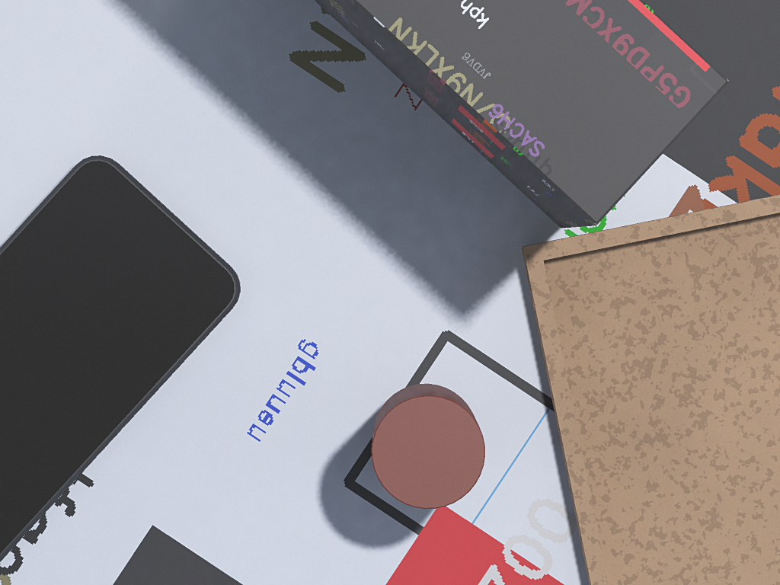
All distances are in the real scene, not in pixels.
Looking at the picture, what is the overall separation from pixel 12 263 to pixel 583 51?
28.5 cm

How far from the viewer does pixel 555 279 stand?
3.862 ft

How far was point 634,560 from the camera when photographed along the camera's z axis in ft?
3.87

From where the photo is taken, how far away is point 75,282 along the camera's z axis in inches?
46.14

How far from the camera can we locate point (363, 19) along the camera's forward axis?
3.342 feet

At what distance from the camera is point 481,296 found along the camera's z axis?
1.18 metres

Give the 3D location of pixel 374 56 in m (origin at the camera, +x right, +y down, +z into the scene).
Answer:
(-0.006, -0.086, 1.179)

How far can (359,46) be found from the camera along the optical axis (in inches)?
46.41

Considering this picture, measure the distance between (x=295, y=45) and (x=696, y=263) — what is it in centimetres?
16.7

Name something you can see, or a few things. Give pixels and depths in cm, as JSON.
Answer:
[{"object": "cylinder", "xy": [427, 446], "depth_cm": 109.2}]

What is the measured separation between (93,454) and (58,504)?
2.5 cm

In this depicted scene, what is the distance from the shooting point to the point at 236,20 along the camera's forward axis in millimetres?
1179

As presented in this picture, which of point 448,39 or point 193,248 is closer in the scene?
point 448,39

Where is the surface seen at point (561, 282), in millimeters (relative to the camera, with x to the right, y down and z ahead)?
(63, -4, 1177)

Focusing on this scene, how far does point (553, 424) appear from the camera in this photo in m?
1.18

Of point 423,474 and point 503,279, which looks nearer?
point 423,474

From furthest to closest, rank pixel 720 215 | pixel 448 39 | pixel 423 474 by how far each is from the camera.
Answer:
1. pixel 720 215
2. pixel 423 474
3. pixel 448 39

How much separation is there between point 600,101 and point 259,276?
0.24m
